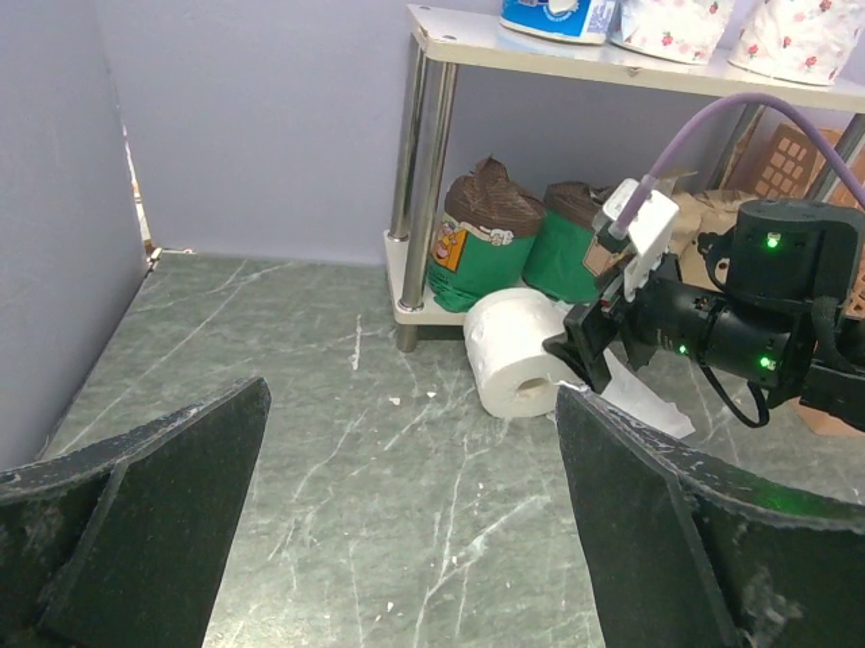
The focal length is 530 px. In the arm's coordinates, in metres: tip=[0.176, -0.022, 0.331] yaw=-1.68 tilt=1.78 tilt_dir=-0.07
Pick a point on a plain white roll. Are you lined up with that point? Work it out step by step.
Plain white roll: pixel (508, 324)
Going straight down, the gripper lands: below the picture
Error right in the picture: about 0.109 m
Error up in the picture: about 0.341 m
Picture right, in the arm's axes = (cos(yaw), sin(yaw)) = (cos(-1.68), sin(-1.68)) = (-0.109, -0.994)
Picture up, in the arm's axes = (-sin(yaw), cos(yaw)) = (0.994, -0.109)
Move = error right * picture right + error up * picture up = 0.109 * (-0.109, -0.994) + 0.341 * (0.994, -0.109) = (0.327, -0.146) m
Target = tip + move = (0.176, -0.022) + (0.327, -0.146) = (0.503, -0.168) m
Length of the move = sqrt(0.327^2 + (-0.146)^2) = 0.358 m
Lined up (within 0.02 m)? 0.358 >= 0.02, so no
